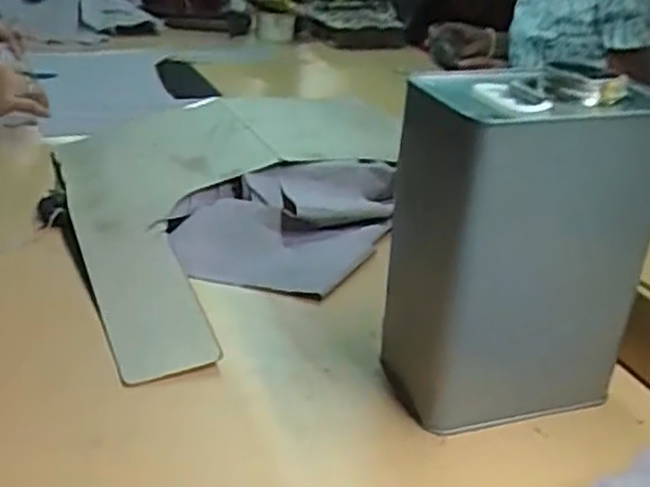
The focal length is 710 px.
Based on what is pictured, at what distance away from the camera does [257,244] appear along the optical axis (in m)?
0.70

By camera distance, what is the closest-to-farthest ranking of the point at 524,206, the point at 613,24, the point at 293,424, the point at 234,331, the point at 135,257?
1. the point at 524,206
2. the point at 293,424
3. the point at 234,331
4. the point at 135,257
5. the point at 613,24

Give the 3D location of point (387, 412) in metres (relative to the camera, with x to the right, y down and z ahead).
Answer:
(0.046, 0.124, 0.525)

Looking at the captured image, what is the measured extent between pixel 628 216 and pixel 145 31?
1.31 m

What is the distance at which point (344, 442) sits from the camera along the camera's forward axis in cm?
51.6

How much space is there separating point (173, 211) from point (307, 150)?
0.790 ft

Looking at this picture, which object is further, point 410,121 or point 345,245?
point 345,245

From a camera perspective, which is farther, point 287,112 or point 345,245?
point 287,112

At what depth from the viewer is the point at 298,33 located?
1.72 meters

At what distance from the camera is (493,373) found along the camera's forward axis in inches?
19.73

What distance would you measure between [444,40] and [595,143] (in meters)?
1.06

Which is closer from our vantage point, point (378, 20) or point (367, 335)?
point (367, 335)

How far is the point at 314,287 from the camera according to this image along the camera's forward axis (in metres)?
0.65

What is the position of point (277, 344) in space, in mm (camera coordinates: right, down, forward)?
(-38, 82, 576)

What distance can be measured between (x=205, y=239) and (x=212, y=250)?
1.6 cm

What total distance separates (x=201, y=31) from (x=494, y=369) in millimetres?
1337

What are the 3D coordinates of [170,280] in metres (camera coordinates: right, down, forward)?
(-0.143, 0.035, 0.664)

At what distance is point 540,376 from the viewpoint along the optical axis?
0.51 metres

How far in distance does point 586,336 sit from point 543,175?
0.14 meters

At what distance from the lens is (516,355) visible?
500 mm

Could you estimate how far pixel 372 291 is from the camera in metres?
0.66

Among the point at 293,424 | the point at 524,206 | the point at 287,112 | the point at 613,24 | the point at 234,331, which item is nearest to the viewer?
the point at 524,206

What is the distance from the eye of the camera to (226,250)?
69.6 centimetres
